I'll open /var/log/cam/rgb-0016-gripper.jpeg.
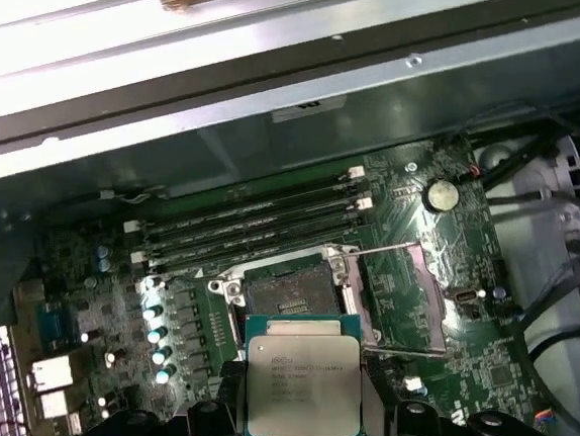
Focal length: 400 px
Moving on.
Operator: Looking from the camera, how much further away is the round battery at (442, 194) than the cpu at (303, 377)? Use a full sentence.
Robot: With the cpu at (303, 377) set to zero depth, the round battery at (442, 194) sits at 113 mm.
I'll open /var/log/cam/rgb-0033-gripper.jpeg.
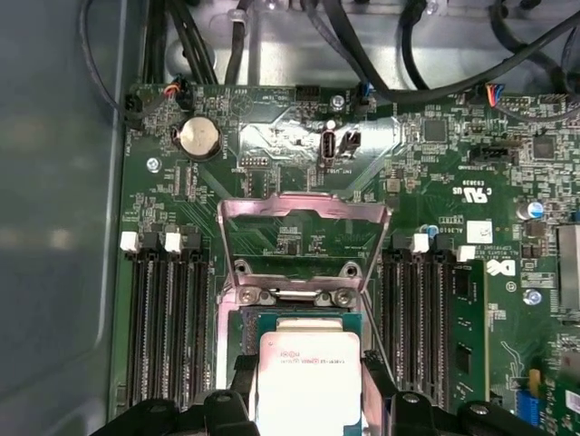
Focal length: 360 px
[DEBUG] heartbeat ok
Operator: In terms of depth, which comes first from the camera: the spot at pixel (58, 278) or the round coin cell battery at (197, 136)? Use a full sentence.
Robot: Weighing the spot at pixel (58, 278) against the round coin cell battery at (197, 136) for camera distance, the nearer is the spot at pixel (58, 278).
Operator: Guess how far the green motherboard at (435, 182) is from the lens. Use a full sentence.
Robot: In this image, the depth of the green motherboard at (435, 182) is roughly 186 mm.
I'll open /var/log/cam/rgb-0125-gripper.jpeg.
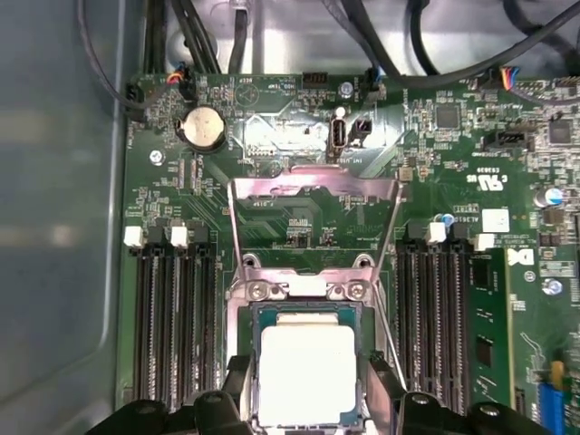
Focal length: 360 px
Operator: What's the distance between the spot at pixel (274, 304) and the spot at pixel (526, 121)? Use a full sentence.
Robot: The vector from the spot at pixel (274, 304) to the spot at pixel (526, 121) has a length of 157 mm.
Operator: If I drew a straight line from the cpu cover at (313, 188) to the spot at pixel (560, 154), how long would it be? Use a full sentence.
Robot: The vector from the cpu cover at (313, 188) to the spot at pixel (560, 154) has a length of 128 mm.
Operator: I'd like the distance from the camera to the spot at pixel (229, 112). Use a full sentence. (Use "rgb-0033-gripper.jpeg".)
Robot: In camera coordinates, the spot at pixel (229, 112) has a depth of 189 mm.
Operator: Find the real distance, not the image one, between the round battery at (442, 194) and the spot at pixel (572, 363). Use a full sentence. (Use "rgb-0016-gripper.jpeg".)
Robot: Taking depth into account, the round battery at (442, 194) and the spot at pixel (572, 363) are 148 mm apart.
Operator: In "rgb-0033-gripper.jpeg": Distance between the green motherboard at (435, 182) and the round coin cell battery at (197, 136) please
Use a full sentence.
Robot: Measured point to point, the green motherboard at (435, 182) and the round coin cell battery at (197, 136) are 124 mm apart.
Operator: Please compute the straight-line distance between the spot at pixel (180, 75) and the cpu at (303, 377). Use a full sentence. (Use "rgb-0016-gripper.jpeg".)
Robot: The 3D distance between the spot at pixel (180, 75) and the cpu at (303, 377) comes to 115 mm.
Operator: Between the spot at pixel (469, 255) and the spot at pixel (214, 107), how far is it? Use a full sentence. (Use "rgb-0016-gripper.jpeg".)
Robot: A straight line from the spot at pixel (214, 107) to the spot at pixel (469, 255) would be 212 mm long.
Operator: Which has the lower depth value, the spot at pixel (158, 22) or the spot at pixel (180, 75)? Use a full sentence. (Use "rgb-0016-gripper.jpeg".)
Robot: Looking at the spot at pixel (158, 22) and the spot at pixel (180, 75), what sits nearer the lens is the spot at pixel (180, 75).
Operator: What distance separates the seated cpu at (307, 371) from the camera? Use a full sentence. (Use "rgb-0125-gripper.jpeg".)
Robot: The scene depth at the seated cpu at (307, 371) is 162 mm.
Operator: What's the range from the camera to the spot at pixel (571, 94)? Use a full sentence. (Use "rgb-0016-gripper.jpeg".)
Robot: In camera coordinates, the spot at pixel (571, 94) has a depth of 245 mm.
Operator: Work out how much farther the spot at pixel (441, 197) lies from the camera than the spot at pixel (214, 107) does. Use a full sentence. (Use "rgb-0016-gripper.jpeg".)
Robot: The front-to-back separation from the spot at pixel (214, 107) back to the spot at pixel (441, 197) is 143 mm.
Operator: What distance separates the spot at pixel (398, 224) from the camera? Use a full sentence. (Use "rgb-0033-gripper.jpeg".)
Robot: The z-distance from the camera to the spot at pixel (398, 224) is 184 mm.
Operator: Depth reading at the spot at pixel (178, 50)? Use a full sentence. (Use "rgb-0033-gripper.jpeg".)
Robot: From the lens, the spot at pixel (178, 50) is about 206 mm away.
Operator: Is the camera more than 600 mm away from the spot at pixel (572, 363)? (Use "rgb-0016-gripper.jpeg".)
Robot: No
